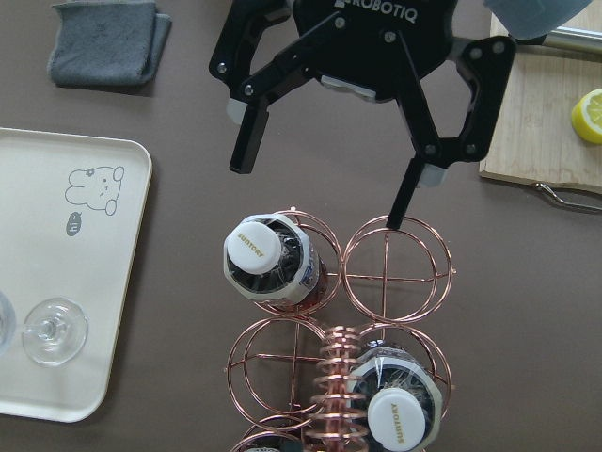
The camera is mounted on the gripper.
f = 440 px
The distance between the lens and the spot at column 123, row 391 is 45.0 cm.
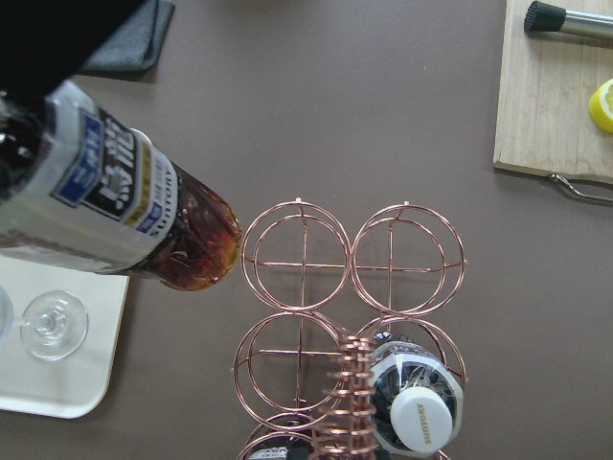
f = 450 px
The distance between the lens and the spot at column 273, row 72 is 52.4 cm.
